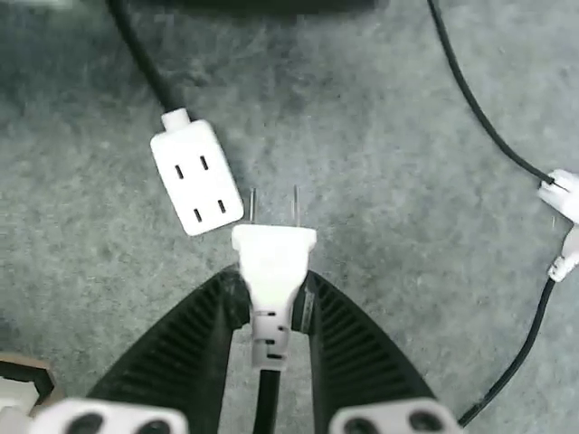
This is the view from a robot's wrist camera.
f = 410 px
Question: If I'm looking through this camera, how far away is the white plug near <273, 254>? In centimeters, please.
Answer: 11.6 centimeters

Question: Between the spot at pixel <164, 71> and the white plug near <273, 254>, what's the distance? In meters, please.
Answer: 0.121 meters

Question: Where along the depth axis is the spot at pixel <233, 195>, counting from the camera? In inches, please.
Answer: 7.6 inches

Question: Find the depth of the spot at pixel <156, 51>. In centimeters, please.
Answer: 18.7 centimeters

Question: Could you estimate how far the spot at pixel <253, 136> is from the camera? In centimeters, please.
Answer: 20.5 centimeters

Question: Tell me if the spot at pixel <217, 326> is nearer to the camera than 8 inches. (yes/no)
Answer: yes

